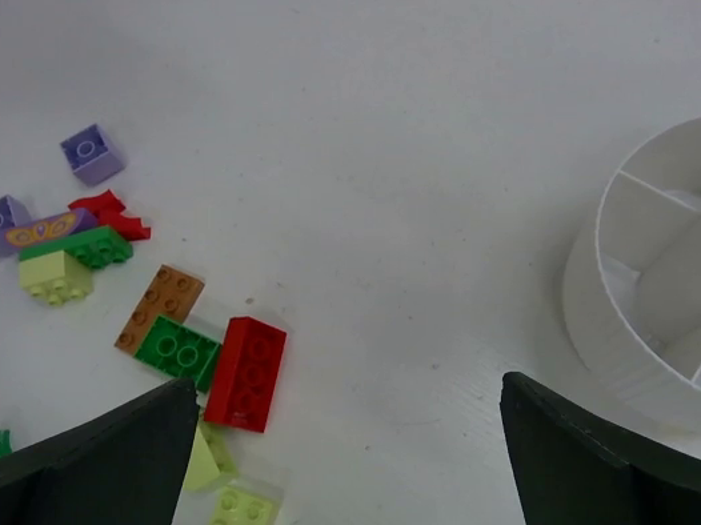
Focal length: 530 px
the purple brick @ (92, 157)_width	34 mm.
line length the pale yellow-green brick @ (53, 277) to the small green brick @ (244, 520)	200 mm.
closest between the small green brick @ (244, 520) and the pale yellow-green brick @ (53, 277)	The small green brick.
